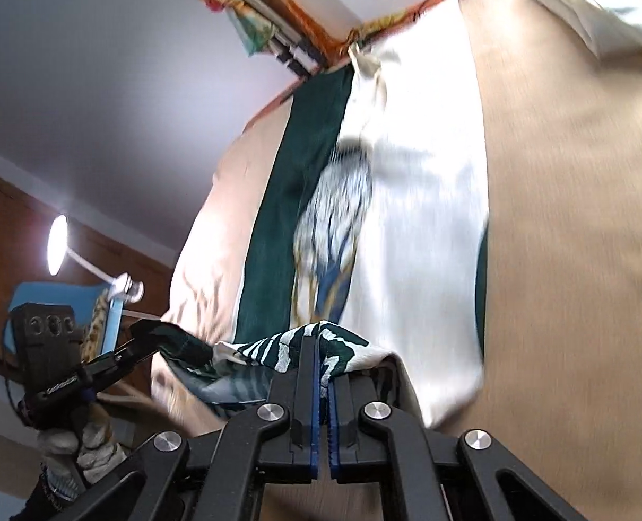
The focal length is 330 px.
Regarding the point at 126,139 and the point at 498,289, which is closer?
the point at 498,289

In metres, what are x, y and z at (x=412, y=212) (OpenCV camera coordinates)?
(0.061, -0.032, 0.210)

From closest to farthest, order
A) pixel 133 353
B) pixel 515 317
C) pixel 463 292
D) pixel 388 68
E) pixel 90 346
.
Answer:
pixel 515 317, pixel 463 292, pixel 133 353, pixel 388 68, pixel 90 346

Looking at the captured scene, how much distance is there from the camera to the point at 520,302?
0.138 m

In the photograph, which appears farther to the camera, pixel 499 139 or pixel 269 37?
pixel 269 37

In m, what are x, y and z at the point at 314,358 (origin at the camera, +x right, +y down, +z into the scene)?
(-0.002, 0.032, 0.103)

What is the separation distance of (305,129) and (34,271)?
4.775 ft

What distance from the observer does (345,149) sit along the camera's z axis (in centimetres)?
30.7

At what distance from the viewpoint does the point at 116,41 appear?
0.504 metres

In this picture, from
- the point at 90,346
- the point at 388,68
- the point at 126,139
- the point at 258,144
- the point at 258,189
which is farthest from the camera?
the point at 126,139

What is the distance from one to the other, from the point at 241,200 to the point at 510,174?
383 millimetres

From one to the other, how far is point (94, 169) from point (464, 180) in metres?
1.340

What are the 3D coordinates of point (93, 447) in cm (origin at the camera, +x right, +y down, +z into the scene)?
(-19.8, 16.4, 19.7)

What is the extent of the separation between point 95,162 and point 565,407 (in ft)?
4.532

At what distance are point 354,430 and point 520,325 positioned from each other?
0.352 ft

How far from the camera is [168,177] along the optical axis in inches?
40.16

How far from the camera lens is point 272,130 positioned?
0.507m

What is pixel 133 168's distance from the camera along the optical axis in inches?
39.23

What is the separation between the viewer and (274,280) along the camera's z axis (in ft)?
0.987

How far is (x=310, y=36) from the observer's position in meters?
0.448

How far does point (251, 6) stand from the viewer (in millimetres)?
396

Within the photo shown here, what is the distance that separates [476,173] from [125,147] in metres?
1.073

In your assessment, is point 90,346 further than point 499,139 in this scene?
Yes
